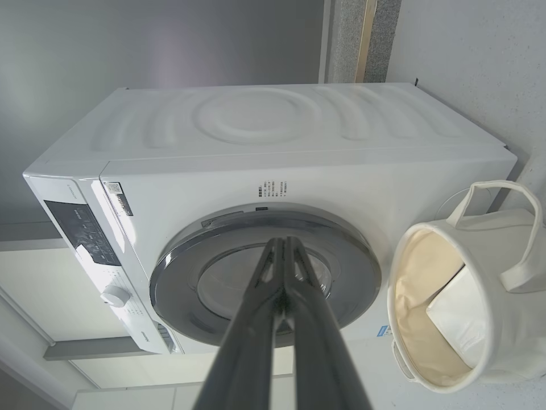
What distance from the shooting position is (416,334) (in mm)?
577

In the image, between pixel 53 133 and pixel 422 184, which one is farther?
pixel 53 133

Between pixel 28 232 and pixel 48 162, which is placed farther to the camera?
pixel 28 232

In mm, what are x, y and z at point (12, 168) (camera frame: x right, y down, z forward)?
(-1252, -176, 1358)

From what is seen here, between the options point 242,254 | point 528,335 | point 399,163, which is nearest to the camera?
point 528,335

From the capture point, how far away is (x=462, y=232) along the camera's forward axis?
40.6 centimetres

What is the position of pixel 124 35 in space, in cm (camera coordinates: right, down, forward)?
(-59.1, -67.5, 111.8)

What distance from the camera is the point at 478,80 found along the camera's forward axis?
58.5cm

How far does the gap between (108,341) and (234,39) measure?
2.061 m

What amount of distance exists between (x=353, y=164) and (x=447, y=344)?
0.424 meters

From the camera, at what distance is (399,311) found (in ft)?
1.996

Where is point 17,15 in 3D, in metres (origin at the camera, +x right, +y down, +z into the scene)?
(-0.973, -0.722, 1.044)

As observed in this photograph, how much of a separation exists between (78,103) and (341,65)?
1.128 m

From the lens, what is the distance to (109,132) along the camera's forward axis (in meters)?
0.552

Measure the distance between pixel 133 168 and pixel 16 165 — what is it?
1.358 metres

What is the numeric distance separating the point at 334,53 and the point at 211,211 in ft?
3.091

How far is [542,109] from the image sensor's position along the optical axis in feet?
1.478

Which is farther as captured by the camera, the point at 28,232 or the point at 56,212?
the point at 28,232

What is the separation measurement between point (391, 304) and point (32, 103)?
1575 millimetres

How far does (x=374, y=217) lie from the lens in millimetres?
527

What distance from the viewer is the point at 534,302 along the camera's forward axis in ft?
1.090

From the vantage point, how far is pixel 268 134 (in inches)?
21.16

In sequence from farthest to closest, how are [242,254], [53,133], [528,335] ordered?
1. [53,133]
2. [242,254]
3. [528,335]
